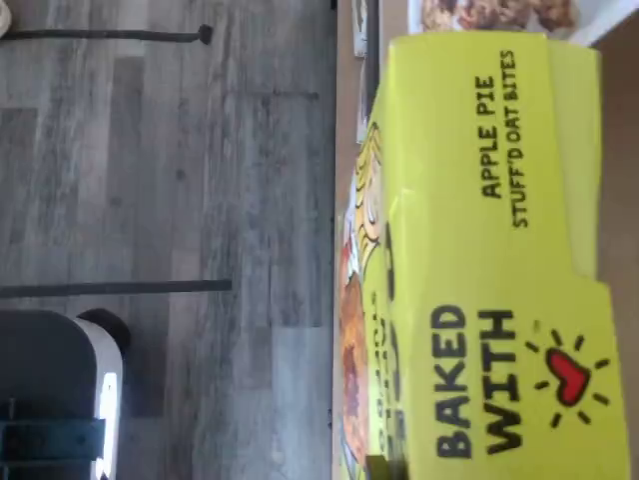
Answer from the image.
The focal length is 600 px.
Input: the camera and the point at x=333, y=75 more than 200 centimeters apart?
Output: no
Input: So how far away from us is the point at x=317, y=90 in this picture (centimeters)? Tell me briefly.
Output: Measured from the camera, the point at x=317, y=90 is 110.4 centimeters away.
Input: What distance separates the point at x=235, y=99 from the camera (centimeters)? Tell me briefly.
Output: The point at x=235, y=99 appears at a camera distance of 109.5 centimeters.
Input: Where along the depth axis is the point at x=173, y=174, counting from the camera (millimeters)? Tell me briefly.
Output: The point at x=173, y=174 has a depth from the camera of 1062 millimeters.
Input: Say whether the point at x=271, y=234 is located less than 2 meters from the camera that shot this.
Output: yes
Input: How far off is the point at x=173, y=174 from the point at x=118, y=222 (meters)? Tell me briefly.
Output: The straight-line distance between the point at x=118, y=222 and the point at x=173, y=174 is 0.125 meters.
